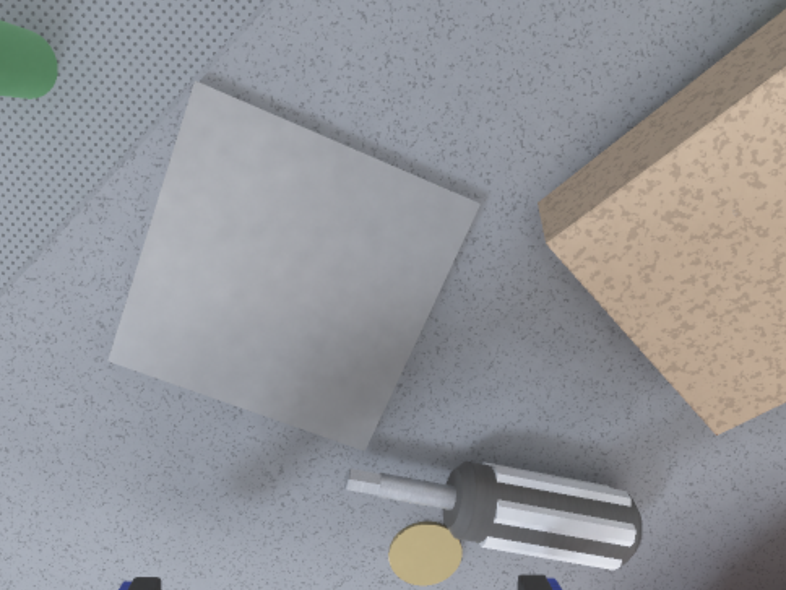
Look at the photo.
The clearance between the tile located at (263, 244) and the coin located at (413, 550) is 3.5 cm.
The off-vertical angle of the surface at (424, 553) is 90 degrees.
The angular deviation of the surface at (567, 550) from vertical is 81 degrees.
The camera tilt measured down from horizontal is 74 degrees.
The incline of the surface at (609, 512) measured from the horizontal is 52 degrees.
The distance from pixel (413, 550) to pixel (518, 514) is 4.6 cm.
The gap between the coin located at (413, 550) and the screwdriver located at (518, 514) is 0.9 cm.
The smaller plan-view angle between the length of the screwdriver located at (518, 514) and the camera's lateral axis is 14 degrees.
